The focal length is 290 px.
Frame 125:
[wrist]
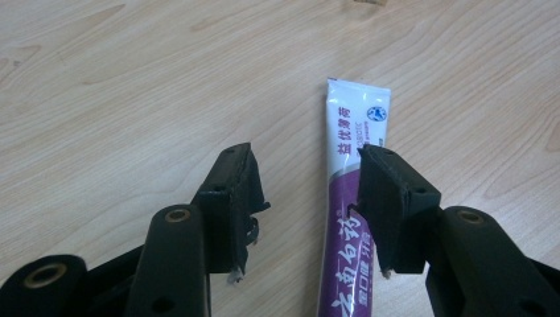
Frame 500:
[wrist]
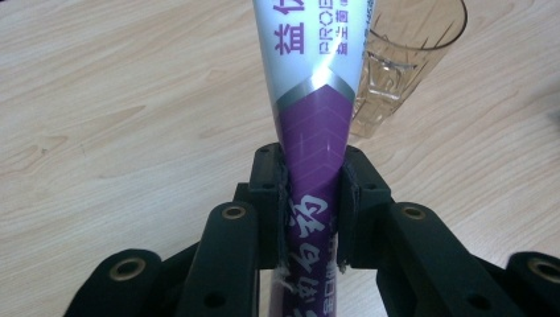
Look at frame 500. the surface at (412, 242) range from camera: 62 millimetres
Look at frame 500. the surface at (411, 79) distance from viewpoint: 197 millimetres
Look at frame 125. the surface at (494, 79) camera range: 211 millimetres
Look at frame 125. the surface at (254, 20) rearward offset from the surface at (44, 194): 38 millimetres
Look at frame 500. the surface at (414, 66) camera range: 187 millimetres
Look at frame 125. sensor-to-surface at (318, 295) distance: 156 millimetres
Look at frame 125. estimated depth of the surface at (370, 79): 211 millimetres
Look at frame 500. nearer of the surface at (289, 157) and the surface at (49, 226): the surface at (289, 157)
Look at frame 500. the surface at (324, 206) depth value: 85 millimetres
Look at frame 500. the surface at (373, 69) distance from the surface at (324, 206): 140 millimetres
